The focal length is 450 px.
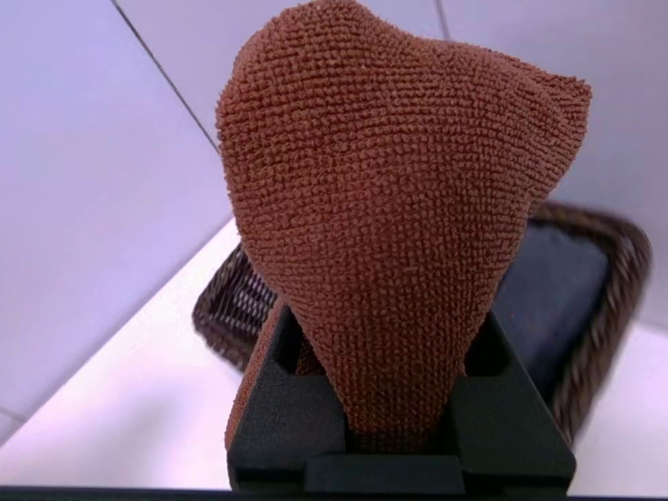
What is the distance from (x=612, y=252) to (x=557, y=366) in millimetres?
77

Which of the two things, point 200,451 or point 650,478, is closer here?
point 650,478

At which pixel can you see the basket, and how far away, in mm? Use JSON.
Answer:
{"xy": [609, 314], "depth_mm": 230}

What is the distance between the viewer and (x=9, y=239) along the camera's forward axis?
470 millimetres

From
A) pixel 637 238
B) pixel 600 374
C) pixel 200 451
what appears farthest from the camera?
pixel 200 451

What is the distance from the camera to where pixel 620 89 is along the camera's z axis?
22.3 cm

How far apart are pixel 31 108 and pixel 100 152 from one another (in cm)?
7.6

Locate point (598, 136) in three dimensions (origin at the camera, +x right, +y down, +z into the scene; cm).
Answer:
(14.6, -6.3, 24.9)

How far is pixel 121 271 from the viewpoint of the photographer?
56.4cm

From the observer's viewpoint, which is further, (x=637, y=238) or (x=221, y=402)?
(x=221, y=402)

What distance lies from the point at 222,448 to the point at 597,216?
0.343m

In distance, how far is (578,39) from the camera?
8.62 inches

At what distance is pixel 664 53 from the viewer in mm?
199

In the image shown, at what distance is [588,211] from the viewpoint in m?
0.272

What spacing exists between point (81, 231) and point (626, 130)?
52.5 cm

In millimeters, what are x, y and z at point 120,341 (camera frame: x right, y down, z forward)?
(-265, 113, 559)

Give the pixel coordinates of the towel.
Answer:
(387,209)

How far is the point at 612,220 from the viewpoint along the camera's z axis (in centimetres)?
26.1

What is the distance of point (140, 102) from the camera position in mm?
520
